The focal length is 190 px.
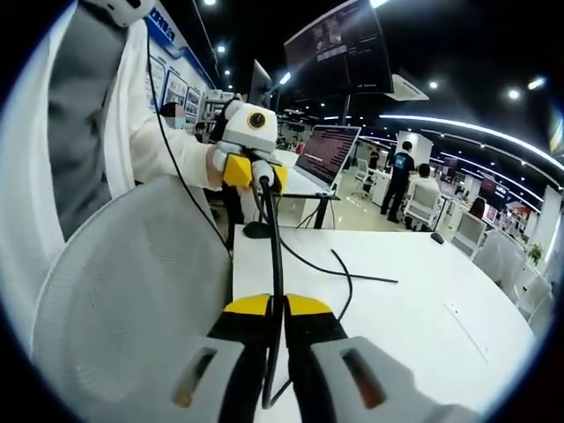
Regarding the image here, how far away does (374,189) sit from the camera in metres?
3.86

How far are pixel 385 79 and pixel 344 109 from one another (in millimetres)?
273

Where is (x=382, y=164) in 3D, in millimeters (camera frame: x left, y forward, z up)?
(-2879, 4670, 1416)

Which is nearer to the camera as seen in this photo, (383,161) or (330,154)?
(330,154)

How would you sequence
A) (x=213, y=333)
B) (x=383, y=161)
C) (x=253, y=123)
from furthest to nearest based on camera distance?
(x=383, y=161)
(x=253, y=123)
(x=213, y=333)

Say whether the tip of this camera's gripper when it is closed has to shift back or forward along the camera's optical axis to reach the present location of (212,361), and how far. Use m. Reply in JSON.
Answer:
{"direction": "back", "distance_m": 0.082}

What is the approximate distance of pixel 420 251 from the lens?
633 mm

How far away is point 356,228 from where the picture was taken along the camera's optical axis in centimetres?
250.9

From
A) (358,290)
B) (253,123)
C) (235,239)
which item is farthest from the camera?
(235,239)

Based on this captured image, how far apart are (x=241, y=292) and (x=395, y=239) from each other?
2.258ft

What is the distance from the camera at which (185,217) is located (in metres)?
0.29

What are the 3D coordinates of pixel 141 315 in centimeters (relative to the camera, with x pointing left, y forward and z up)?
(15.2, 13.5, -11.0)

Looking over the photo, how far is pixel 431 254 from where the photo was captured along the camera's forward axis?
2.039 ft

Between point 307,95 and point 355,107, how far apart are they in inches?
188.90

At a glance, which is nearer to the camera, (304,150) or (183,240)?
(183,240)

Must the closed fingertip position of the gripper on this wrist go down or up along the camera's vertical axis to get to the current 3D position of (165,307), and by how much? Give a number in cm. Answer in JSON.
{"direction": "down", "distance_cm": 5.5}

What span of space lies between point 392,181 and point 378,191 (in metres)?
0.72

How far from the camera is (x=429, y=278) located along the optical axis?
1.514 feet

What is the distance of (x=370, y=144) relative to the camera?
4.75 meters

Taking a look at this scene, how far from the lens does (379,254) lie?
0.57m

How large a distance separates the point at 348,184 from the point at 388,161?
1463 millimetres

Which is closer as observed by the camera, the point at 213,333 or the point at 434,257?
the point at 213,333

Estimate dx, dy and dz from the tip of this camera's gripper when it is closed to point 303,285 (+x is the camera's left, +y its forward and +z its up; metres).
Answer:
(-0.045, 0.274, -0.104)

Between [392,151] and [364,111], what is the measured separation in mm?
1423

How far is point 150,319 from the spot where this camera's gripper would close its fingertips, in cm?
16.3

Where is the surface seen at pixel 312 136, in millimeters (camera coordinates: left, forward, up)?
(-138, 790, 353)

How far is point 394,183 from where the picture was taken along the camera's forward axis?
2969 mm
